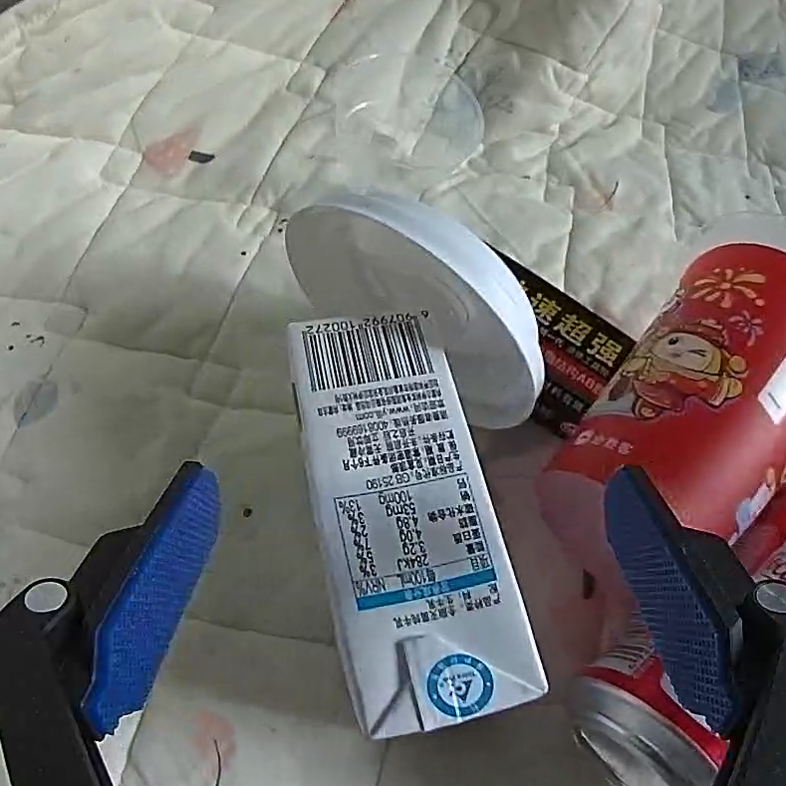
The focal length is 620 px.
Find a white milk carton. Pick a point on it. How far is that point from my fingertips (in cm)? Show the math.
Where the fingertips would meet: at (411, 471), depth ≈ 13.1 cm
White milk carton: at (408, 525), depth ≈ 13.4 cm
Forward = object depth − fingertip depth = 13.4 − 13.1 = 0.3 cm
Right of the fingertips ≈ -0.1 cm
Down from the fingertips ≈ 1.4 cm
Straight-line distance = √(forward² + right² + down²) = √(0.3² + (-0.1)² + 1.4²) = 1.4 cm
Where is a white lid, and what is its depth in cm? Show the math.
Position in the image: (418, 297)
Edge pixels: (295, 211), (544, 376)
Span in pixels = √((544 − 295)² + (376 − 211)²) = 299 px
Physical span ≈ 8.5 cm
Depth = focal length × physical span / span in pixels = 620 × 8.5 / 299 = 17.6 cm
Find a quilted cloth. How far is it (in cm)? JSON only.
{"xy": [60, 226], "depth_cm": 24.5}
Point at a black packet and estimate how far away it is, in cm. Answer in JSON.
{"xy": [573, 346], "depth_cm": 22.2}
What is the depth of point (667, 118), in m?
0.34
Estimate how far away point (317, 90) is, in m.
0.29
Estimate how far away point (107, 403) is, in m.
0.21
